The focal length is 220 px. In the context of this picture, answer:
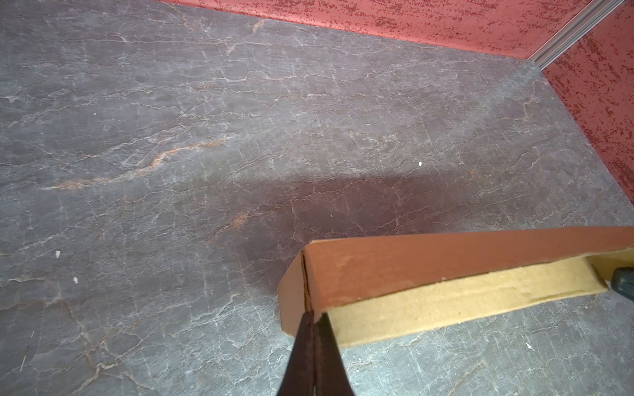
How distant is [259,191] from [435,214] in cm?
24.2

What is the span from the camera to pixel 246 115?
30.4 centimetres

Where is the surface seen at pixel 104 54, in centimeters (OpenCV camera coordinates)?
(-27.4, -17.3, 29.0)

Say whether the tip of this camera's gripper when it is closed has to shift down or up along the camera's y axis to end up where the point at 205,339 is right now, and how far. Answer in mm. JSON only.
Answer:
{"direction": "down", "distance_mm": 70}

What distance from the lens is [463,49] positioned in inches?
19.91

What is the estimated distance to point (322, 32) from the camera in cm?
41.4

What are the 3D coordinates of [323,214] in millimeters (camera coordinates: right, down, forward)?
(11, 21, 274)

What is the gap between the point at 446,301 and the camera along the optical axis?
10.4 centimetres

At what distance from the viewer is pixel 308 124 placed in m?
0.323

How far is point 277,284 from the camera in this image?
0.760 ft

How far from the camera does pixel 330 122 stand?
0.334 meters

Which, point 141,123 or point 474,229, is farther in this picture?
point 474,229

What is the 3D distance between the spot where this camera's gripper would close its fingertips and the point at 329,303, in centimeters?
1.5

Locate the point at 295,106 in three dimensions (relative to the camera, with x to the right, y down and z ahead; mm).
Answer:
(-28, -125, 331)

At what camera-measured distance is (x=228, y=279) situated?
0.223 m

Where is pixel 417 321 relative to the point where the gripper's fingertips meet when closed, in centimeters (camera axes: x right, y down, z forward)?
(4.8, 0.3, 0.8)

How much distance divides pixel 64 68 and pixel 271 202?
295 millimetres

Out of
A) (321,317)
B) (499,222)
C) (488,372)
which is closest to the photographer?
(321,317)

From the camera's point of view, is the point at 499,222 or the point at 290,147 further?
the point at 499,222

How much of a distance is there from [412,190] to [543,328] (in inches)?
8.84

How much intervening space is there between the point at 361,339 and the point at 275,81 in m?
0.340

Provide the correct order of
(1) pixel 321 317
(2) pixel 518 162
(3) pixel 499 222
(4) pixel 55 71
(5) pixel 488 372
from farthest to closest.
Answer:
(2) pixel 518 162, (3) pixel 499 222, (4) pixel 55 71, (5) pixel 488 372, (1) pixel 321 317

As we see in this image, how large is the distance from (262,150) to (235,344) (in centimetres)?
20.1

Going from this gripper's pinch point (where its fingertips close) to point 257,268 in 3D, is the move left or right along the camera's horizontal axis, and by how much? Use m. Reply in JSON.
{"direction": "left", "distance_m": 0.059}

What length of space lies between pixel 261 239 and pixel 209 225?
57 mm

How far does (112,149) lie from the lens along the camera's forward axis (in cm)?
24.7

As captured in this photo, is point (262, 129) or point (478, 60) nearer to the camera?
point (262, 129)
